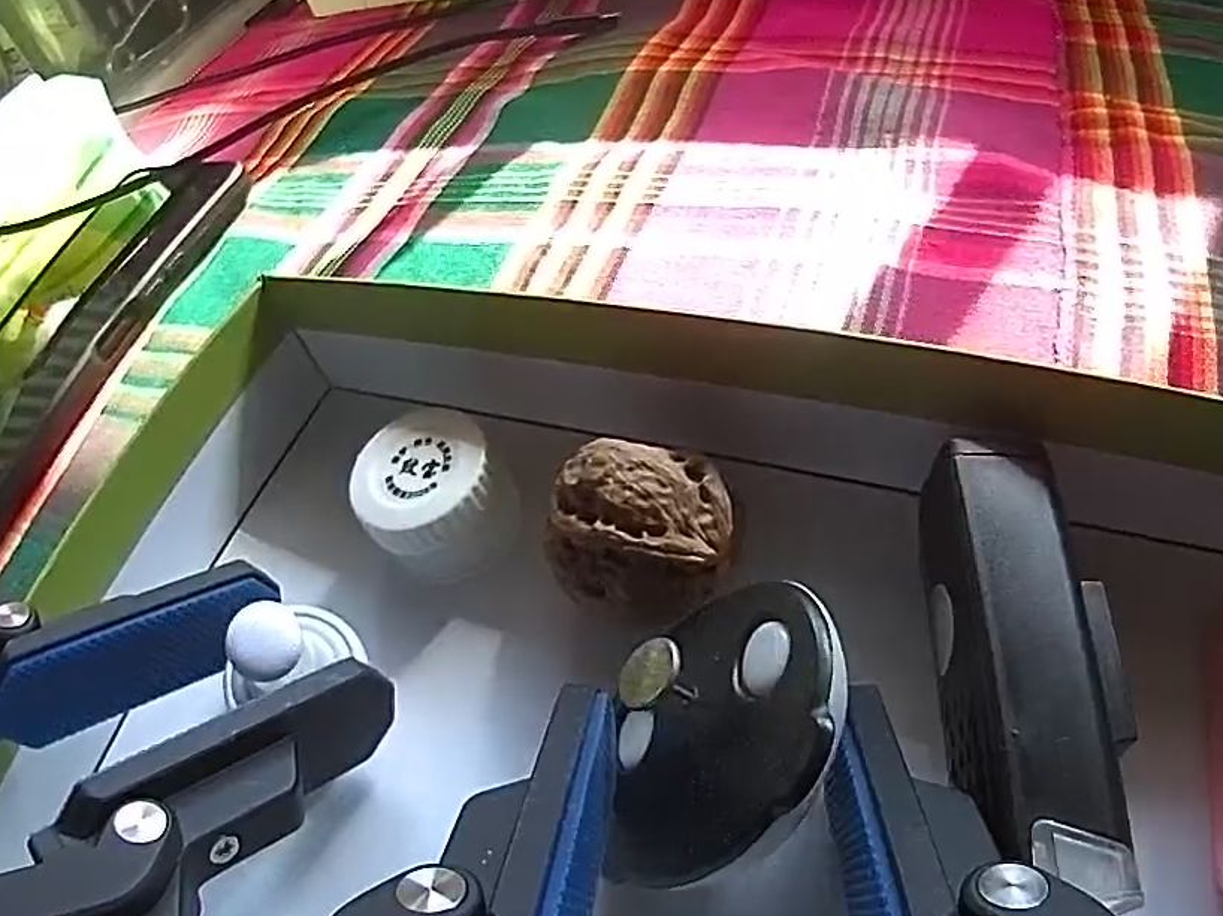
> Suppose the image is rotated so its left edge becomes the top edge. Would the white cap seen at column 429, row 495 be above or below the walnut?
Above.
> If a robot sorting these two by position mixed up its rule and ordered them right-to-left instead of left-to-right, which comes first, the walnut or the white cap seen at column 429, row 495?
The walnut.
